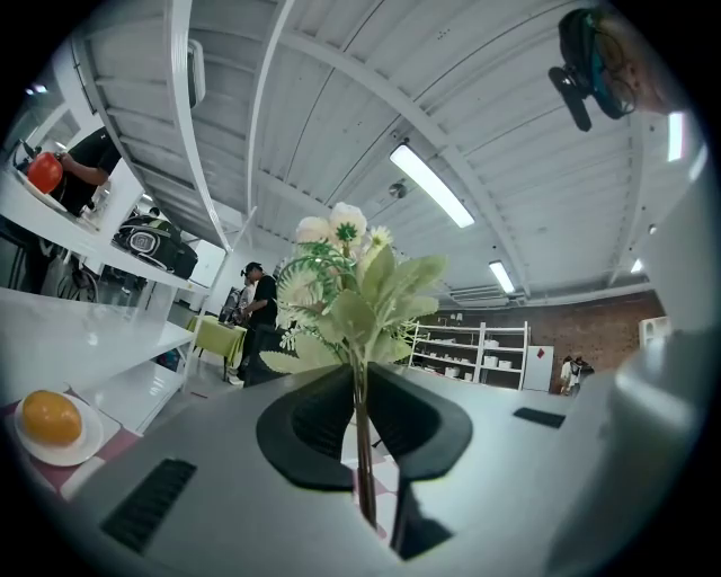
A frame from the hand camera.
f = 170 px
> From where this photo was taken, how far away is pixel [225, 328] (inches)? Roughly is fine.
66 inches
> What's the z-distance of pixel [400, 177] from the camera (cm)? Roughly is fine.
182 centimetres
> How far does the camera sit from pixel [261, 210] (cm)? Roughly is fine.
313 centimetres
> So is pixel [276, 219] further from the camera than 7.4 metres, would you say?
no
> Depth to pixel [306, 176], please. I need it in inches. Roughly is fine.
84 inches
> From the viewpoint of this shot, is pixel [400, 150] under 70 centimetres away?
no
